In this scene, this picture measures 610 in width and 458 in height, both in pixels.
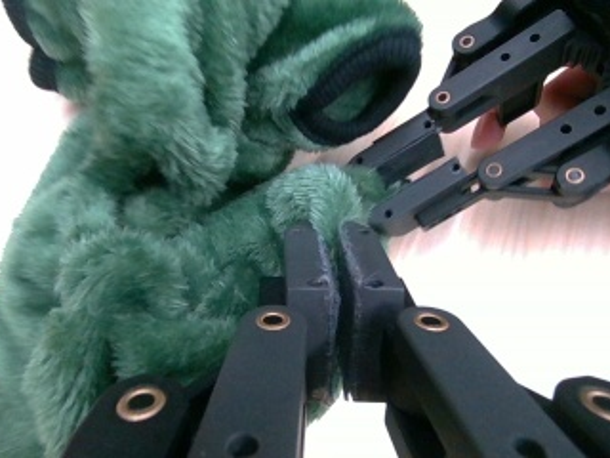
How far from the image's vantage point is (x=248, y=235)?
114 millimetres

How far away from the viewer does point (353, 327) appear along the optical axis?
79mm

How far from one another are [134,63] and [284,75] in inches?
1.73

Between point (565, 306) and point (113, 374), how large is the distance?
0.636 feet

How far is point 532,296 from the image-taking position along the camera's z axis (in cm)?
19.1

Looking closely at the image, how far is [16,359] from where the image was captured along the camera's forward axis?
0.316ft

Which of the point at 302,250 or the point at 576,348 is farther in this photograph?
the point at 576,348

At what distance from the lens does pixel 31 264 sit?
95 millimetres

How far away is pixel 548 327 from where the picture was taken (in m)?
0.187

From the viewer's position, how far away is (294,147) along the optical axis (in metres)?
0.148

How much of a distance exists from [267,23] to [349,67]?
0.028 metres

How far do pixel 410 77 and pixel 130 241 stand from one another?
0.104 metres

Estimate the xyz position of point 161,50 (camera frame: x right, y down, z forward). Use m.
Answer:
(-0.035, -0.043, 0.098)

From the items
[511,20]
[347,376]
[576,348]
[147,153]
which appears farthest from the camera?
[576,348]

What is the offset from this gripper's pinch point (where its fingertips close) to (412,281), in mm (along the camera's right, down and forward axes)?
(40, 15, 65)

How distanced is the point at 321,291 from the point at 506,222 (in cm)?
15.9

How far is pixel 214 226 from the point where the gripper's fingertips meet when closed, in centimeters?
3.2

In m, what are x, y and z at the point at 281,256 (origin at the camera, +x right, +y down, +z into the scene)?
(-0.007, 0.008, 0.113)

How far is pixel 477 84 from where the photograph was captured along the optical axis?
0.143 m

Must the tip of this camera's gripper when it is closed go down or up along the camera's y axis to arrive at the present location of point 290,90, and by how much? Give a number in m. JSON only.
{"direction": "up", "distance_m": 0.050}

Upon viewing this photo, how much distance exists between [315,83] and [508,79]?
69 millimetres

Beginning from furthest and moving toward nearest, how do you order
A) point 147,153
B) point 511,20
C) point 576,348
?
point 576,348 > point 511,20 > point 147,153

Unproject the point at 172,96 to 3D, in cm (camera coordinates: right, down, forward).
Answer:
(-3.4, -3.4, 10.3)

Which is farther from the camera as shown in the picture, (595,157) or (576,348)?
(576,348)

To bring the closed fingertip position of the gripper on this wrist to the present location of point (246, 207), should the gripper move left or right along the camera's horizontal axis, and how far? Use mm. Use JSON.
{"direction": "left", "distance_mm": 22}

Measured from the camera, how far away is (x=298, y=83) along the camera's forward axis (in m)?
0.125

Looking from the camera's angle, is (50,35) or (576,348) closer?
(50,35)
